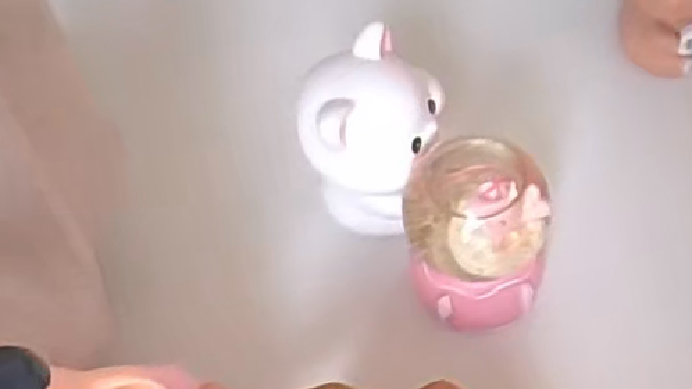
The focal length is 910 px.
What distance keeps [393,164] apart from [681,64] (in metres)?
0.136

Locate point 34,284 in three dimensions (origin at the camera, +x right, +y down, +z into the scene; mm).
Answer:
(-80, 24, 249)

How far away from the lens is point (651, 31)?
1.110 ft

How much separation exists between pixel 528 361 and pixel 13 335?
0.498ft

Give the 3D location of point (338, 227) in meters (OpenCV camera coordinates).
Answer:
(-0.002, 0.012, 0.323)

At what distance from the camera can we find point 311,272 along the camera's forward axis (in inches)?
12.44

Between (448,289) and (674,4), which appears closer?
(448,289)

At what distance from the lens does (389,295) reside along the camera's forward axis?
0.306m

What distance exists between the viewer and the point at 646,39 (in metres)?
0.341

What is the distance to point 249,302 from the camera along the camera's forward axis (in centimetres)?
31.4

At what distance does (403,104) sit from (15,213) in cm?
11.1

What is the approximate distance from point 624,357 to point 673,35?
5.07 inches

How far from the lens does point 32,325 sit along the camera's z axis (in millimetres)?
250

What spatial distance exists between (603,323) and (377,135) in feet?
0.328

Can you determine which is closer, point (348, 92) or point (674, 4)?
point (348, 92)

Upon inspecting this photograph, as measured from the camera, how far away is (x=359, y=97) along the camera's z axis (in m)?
0.273

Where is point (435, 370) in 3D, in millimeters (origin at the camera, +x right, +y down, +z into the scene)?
(29, 57, 292)

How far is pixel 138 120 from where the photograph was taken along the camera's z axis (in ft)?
1.190

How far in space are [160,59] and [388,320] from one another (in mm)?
152

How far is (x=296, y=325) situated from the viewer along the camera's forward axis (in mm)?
306

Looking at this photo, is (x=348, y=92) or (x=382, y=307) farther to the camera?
(x=382, y=307)
